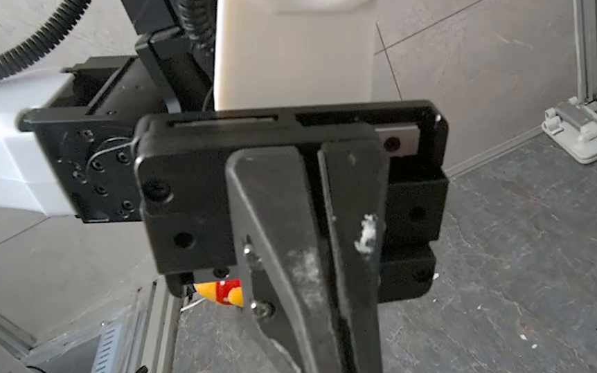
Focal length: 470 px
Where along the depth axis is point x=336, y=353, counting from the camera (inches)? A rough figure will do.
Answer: 4 inches.
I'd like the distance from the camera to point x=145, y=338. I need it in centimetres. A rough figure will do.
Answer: It's about 72 centimetres away.
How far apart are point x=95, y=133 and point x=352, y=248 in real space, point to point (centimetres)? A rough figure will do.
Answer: Estimated: 15 centimetres.
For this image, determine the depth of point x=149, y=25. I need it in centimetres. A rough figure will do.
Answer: The depth is 21 centimetres.
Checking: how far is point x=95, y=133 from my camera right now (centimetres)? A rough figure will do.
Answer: Estimated at 22 centimetres.
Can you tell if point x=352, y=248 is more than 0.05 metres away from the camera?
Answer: yes
